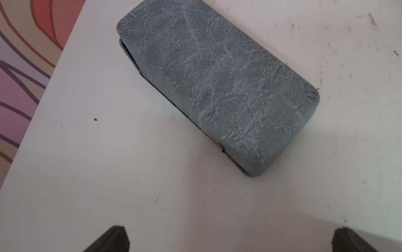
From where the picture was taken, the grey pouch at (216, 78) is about 0.141 m away.
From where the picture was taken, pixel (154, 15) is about 0.176 m away.
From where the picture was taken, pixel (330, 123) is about 0.133 m away.
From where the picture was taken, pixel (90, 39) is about 0.253 m away.
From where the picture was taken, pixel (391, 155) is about 0.115 m away.
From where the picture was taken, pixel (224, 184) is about 0.149 m away.
